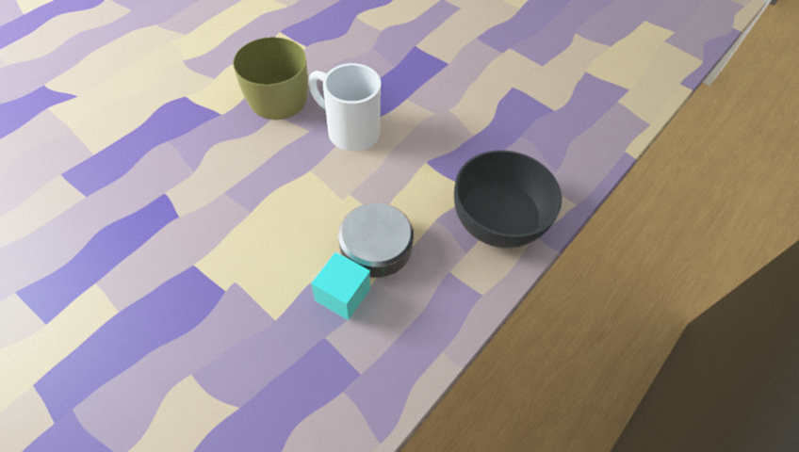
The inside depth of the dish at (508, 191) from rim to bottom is 4.5 cm.
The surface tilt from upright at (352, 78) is 0 deg.
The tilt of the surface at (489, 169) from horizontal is 73 deg.
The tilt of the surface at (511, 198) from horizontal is 0 deg.
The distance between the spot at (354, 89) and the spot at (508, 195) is 24.4 cm.
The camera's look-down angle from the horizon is 57 deg.
